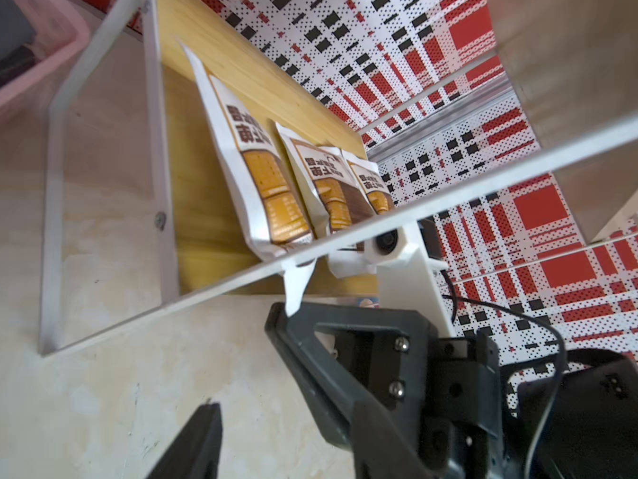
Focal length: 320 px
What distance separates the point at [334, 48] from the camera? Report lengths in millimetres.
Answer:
about 547 mm
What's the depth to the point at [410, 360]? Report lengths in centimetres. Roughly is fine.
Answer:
about 16 cm
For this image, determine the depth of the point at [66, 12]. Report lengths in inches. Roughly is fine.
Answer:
about 8 in
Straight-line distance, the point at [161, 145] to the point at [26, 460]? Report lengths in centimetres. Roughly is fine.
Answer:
about 21 cm
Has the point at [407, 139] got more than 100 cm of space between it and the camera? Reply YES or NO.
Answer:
NO
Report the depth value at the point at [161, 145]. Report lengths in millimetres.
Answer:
about 152 mm
